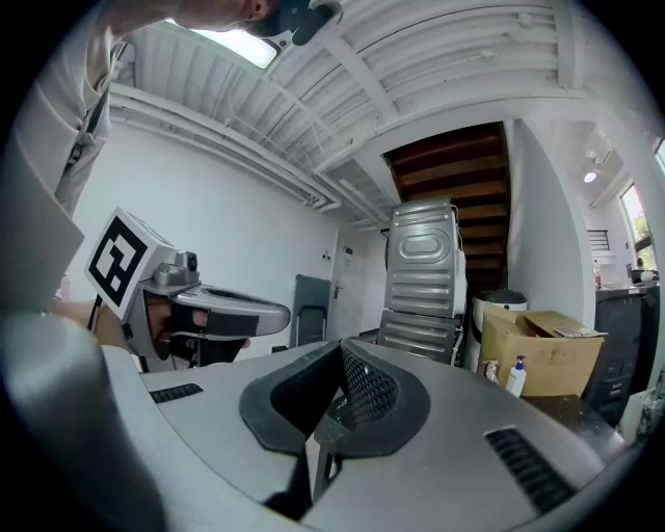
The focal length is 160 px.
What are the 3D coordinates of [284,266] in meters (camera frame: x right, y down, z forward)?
(-0.736, 0.032, 2.051)

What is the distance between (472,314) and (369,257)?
2494 millimetres

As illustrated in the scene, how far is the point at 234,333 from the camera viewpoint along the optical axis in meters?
0.118

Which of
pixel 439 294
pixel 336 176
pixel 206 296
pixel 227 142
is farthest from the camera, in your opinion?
pixel 336 176

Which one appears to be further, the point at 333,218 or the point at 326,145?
the point at 333,218

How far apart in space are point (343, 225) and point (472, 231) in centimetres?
214.4

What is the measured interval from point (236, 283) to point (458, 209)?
8.909ft

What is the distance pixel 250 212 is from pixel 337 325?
90.82 inches

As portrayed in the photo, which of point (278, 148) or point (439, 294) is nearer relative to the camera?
point (439, 294)

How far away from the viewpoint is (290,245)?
213.8cm

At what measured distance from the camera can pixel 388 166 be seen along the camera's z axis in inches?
59.86

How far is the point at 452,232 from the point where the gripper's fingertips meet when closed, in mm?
1087

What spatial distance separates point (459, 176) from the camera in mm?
1242

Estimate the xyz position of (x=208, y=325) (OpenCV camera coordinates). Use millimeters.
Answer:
(-111, 53, 106)

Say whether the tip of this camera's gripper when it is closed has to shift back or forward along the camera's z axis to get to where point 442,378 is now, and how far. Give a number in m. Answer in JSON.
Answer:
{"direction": "back", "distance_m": 0.046}

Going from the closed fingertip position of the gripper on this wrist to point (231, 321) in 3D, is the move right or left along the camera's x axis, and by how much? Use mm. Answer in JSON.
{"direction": "left", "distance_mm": 86}

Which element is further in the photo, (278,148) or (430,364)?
(278,148)

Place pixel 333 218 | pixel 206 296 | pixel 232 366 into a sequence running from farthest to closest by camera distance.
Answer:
pixel 333 218 > pixel 206 296 > pixel 232 366

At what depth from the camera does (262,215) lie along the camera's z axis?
183.7cm

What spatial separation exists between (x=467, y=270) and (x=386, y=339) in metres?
1.931

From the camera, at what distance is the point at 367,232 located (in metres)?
3.627

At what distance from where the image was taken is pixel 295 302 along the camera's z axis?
6.332ft

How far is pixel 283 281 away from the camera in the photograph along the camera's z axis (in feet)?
6.651

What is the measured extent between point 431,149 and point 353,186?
3.356 feet

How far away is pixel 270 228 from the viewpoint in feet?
6.305

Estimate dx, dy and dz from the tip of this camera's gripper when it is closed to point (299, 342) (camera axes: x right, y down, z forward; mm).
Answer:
(-506, 979, 1804)

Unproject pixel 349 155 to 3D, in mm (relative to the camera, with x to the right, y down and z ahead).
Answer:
(114, -1135, 1441)
